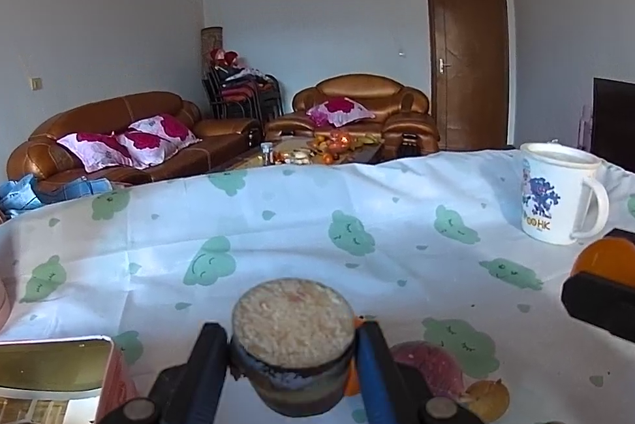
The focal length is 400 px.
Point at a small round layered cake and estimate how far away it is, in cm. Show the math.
Position in the image: (292, 328)
Opposite edges: (231, 345), (352, 348)
Apparent size = √((352 - 231)² + (348 - 345)²) = 121 px
True size ≈ 3.3 cm
Distance from the camera = focal length × true size / apparent size = 400 × 3.3 / 121 = 10.9 cm
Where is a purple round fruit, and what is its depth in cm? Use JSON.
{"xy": [437, 367], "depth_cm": 17.2}
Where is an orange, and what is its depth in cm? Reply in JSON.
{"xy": [611, 258], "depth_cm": 11.9}
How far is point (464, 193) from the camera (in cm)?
44.3
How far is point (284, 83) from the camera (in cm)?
427.7
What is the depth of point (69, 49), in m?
2.528
